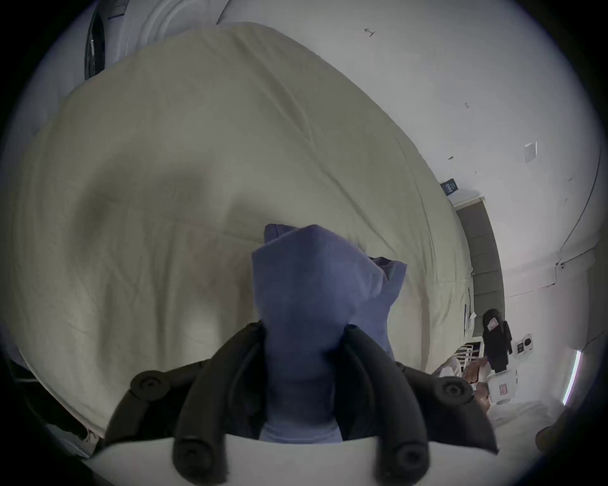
Need the camera-distance difference: the spot at pixel (186, 315) minus the spot at pixel (175, 376). Give it in cm.
5.8
Need the camera-distance difference: the spot at pixel (422, 169) minus the spot at pixel (306, 336). Give it in cm.
65.0
Need the camera-distance difference: the spot at pixel (147, 257) minus the spot at pixel (291, 393). Give it in cm.
2.8
How far away from the viewer does the spot at pixel (155, 212) sit (cm)?
10.8
Distance of the spot at pixel (291, 393) relative to the spot at pixel (155, 212) (cm)?
15.4
